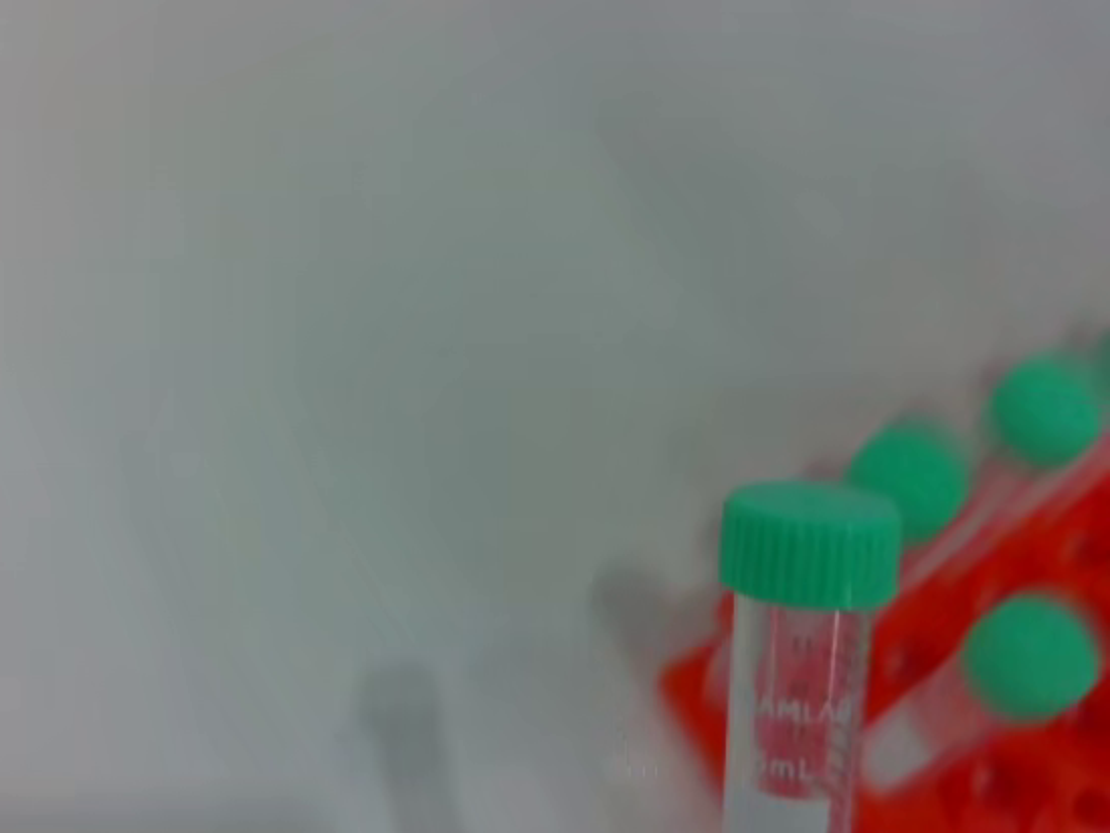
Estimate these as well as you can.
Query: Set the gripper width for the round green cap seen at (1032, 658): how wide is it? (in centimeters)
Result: 2.2
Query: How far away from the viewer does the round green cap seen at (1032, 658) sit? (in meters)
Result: 0.217
